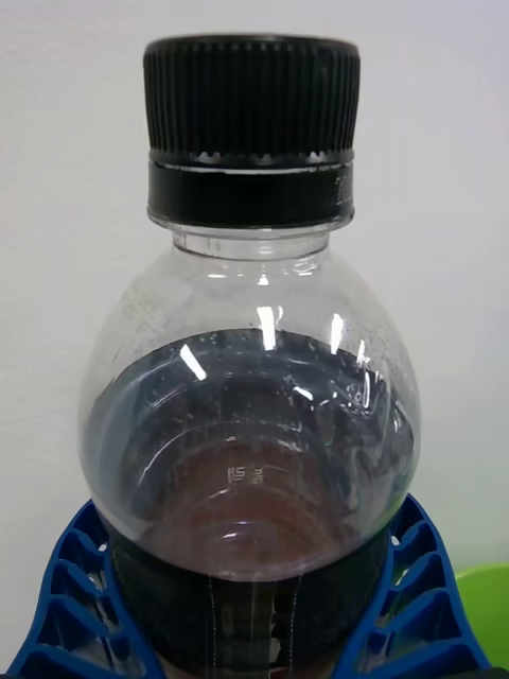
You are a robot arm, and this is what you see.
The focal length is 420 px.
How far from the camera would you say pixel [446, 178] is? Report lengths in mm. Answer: 239 millimetres
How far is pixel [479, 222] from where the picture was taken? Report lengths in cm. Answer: 23.8 centimetres
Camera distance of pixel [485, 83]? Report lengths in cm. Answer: 23.9 centimetres
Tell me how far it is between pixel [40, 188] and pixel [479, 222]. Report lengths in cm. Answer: 24.3 centimetres
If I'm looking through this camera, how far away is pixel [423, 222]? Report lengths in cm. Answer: 23.8 centimetres
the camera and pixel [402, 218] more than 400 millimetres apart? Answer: nope
